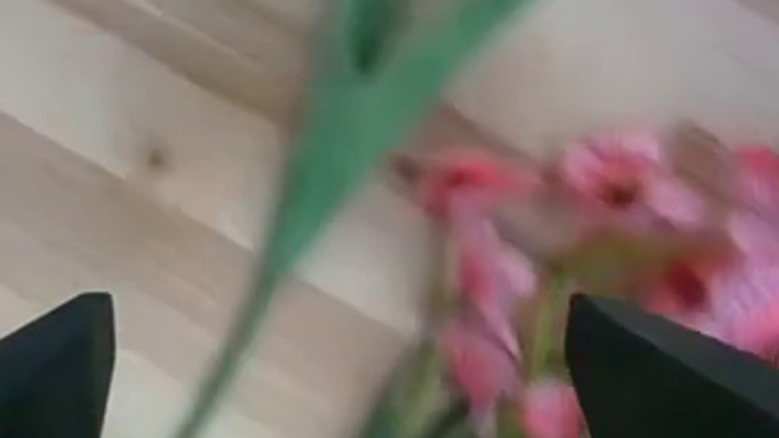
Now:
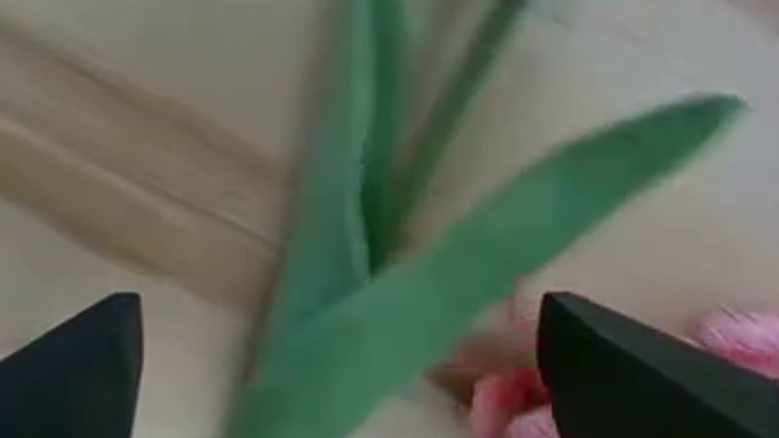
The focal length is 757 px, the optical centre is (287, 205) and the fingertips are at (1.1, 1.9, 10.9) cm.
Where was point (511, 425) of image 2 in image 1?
[448, 199]
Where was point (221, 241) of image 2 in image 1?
[269, 77]
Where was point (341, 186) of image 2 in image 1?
[340, 35]
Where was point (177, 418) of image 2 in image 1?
[241, 195]
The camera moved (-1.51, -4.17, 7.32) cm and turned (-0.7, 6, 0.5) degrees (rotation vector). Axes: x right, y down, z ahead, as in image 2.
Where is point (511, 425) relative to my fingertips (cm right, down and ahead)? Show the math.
Same point in image 1: (448, 199)
Lens distortion: small
Corrected for the turn = (448, 199) rotated by (0.7, -6, -0.5) degrees = (367, 189)
Disparity in y = 189 − 425 = -236 px
Pixels from centre = 189 − 205 = -16 px
Depth = (focal length × move down − pixels from centre × move ahead) ÷ disparity = (757 × (-4.17) − (-16) × 7.32) ÷ (-236) = (-3156.69 − (-117.12)) ÷ (-236) = -3039.57 ÷ (-236) = 12.9 cm
Right of the camera = (x − centre x) × depth ÷ focal length = (511 − 287) × 12.9 ÷ 757 = 3.8 cm
Down from the camera = (y − centre y) × depth ÷ focal length = (425 − 205) × 12.9 ÷ 757 = 3.7 cm
Offset = (right, down, depth) − fingertips = (3.8, 3.7, 12.9) − (1.1, 1.9, 10.9) = (2.7, 1.8, 2.0) cm
Would the fingertips close on that exact spot? no
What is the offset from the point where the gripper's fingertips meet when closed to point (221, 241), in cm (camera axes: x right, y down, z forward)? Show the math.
Same point in image 1: (269, 77)
Lens distortion: small
Corrected for the turn = (269, 77) rotated by (0.7, -6, -0.5) degrees = (188, 67)
Disparity in y = 67 − 241 = -174 px
Pixels from centre = 67 − 205 = -138 px
Depth = (focal length × move down − pixels from centre × move ahead) ÷ disparity = (757 × (-4.17) − (-138) × 7.32) ÷ (-174) = (-3156.69 − (-1010.16)) ÷ (-174) = -2146.53 ÷ (-174) = 12.3 cm
Right of the camera = (x − centre x) × depth ÷ focal length = (221 − 287) × 12.3 ÷ 757 = -1.1 cm
Down from the camera = (y − centre y) × depth ÷ focal length = (241 − 205) × 12.3 ÷ 757 = 0.6 cm
Offset = (right, down, depth) − fingertips = (-1.1, 0.6, 12.3) − (1.1, 1.9, 10.9) = (-2.2, -1.3, 1.4) cm
Would the fingertips close on that exact spot? no
